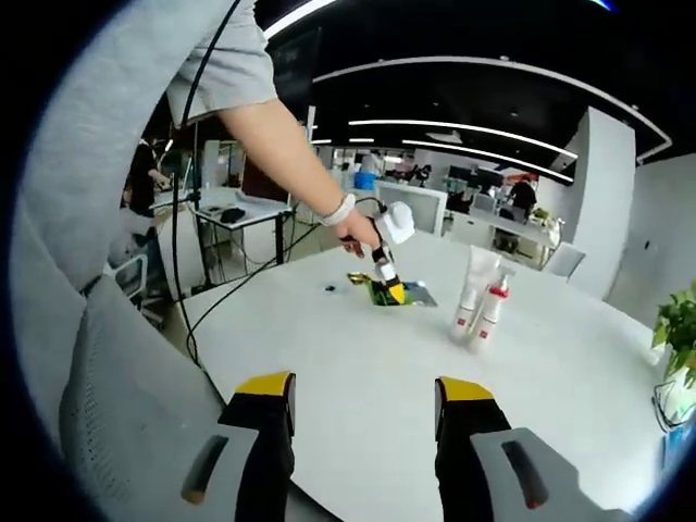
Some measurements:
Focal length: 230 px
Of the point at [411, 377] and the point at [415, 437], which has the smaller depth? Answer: The point at [415, 437], it seems.
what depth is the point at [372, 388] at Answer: It's 309 mm away.
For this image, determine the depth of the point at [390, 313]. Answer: 491 mm, roughly.
